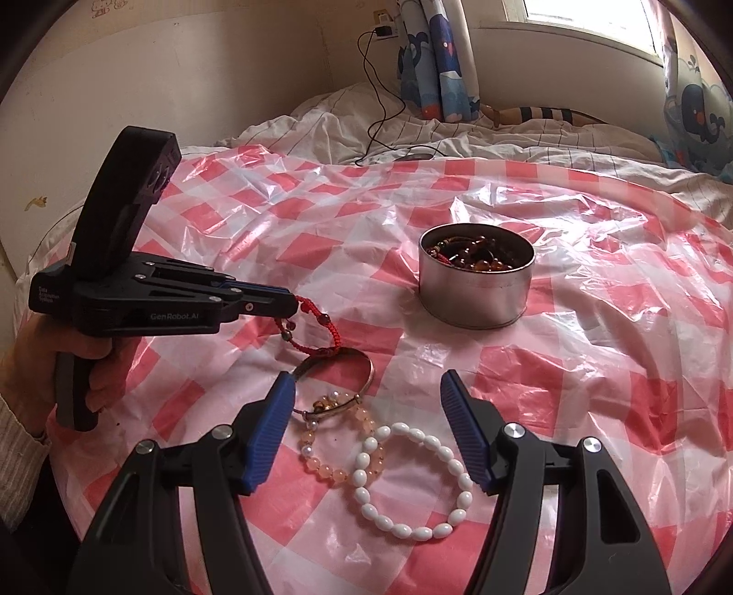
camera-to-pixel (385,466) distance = 14 cm
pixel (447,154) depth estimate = 58 cm
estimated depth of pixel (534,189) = 34 cm
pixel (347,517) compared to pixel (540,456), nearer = Pixel (540,456)
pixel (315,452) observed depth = 15 cm
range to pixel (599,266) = 21 cm
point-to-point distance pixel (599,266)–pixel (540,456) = 26 cm
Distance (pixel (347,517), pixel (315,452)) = 5 cm
